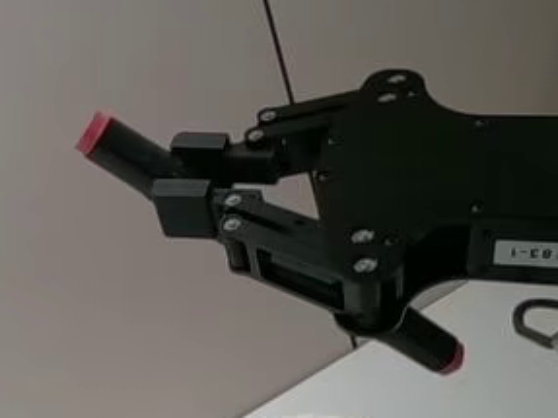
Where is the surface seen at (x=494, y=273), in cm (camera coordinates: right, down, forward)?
(5.8, 1.8, 21.5)

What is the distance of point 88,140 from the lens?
236 millimetres

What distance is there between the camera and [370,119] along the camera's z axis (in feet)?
0.776

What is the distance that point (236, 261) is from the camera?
0.224 metres

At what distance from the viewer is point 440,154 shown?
0.222 metres

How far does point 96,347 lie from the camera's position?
497 mm

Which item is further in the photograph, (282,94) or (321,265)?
(282,94)

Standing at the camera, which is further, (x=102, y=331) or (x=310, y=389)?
(x=310, y=389)

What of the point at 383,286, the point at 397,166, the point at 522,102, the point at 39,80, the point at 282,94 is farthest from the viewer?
the point at 522,102

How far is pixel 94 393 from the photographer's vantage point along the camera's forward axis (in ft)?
1.637

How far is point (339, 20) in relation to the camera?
587 mm

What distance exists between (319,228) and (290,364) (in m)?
0.398

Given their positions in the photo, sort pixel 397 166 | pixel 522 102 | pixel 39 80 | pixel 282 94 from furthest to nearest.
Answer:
pixel 522 102 → pixel 282 94 → pixel 39 80 → pixel 397 166

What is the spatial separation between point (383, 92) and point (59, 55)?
28.3 cm

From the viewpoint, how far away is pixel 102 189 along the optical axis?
490 mm

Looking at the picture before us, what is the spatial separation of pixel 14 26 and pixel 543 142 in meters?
0.337

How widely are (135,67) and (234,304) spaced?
0.184 m

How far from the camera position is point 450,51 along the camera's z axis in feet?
2.144

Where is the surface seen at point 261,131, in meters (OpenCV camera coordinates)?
(-0.006, -0.025, 0.248)

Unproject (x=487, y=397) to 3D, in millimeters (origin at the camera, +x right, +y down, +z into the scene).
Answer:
(139, 127, 529)

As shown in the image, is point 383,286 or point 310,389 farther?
point 310,389

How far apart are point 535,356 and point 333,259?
41.6cm

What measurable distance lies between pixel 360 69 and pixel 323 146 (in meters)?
0.387
